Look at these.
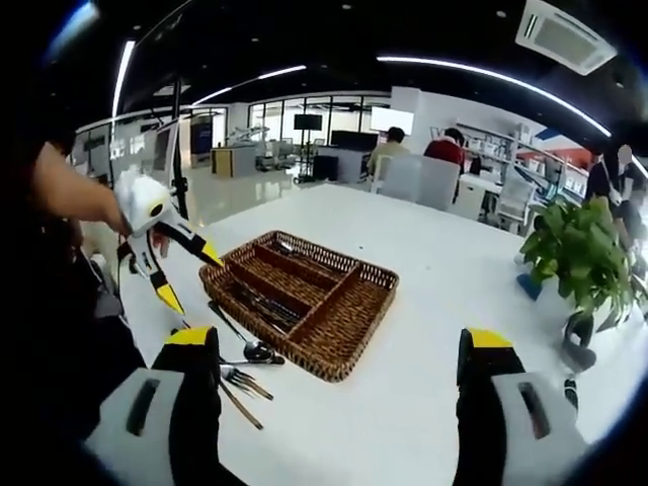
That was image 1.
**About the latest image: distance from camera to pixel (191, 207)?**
approximately 2.94 meters

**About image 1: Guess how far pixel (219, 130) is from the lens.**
approximately 5.46 meters

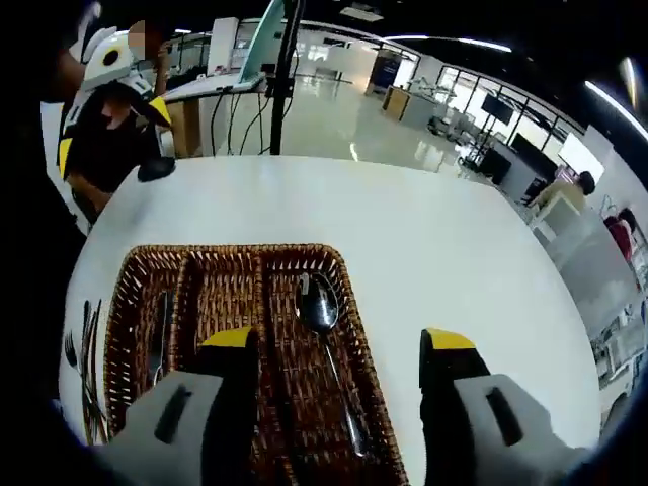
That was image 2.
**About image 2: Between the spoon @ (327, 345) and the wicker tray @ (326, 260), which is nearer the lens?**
the spoon

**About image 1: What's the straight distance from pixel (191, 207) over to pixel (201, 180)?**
approximately 2.00 meters

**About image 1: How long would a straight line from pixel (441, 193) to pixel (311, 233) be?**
approximately 0.83 meters

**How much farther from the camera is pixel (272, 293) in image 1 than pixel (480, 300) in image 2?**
0.11 meters

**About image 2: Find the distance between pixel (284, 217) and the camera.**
approximately 0.31 meters

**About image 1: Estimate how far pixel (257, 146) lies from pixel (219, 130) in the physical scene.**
approximately 1.87 meters

